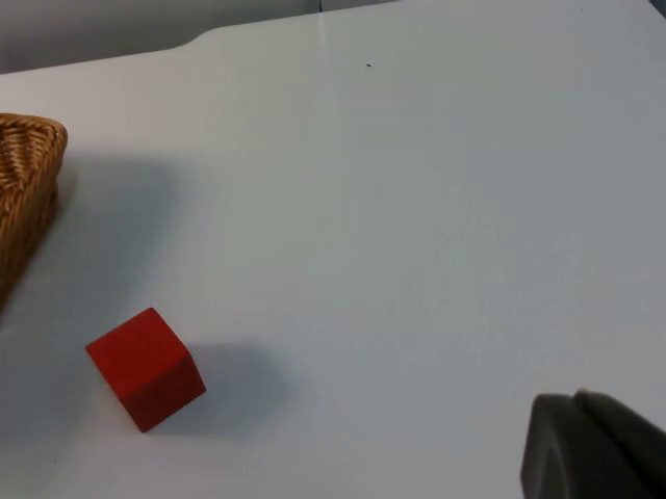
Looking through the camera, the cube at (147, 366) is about 0.39 m away.
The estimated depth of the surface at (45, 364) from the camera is 0.46 m.
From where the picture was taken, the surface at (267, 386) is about 0.44 m away.
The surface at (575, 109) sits 0.60 m from the camera.
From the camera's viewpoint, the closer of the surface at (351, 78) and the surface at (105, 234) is the surface at (105, 234).
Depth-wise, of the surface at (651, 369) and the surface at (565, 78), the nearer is the surface at (651, 369).
